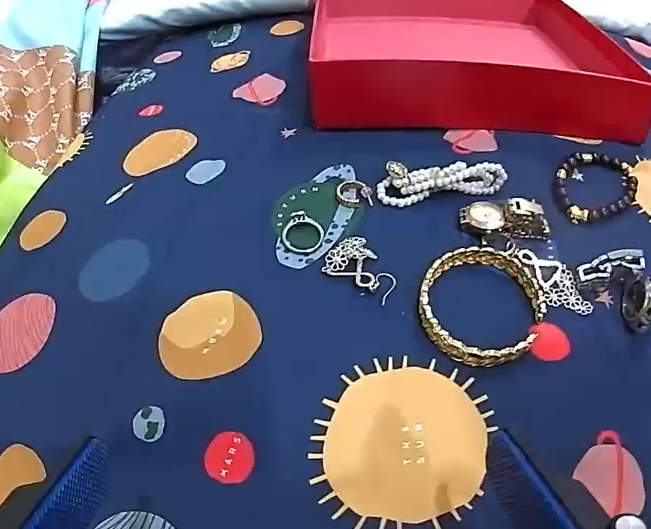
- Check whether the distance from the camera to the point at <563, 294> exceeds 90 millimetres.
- yes
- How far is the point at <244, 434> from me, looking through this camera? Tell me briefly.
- 160 millimetres, roughly.
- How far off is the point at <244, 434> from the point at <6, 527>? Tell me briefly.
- 105 millimetres
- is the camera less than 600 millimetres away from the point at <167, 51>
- yes
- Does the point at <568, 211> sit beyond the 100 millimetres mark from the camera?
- yes
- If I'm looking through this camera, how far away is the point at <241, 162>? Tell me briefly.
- Depth: 273 millimetres.
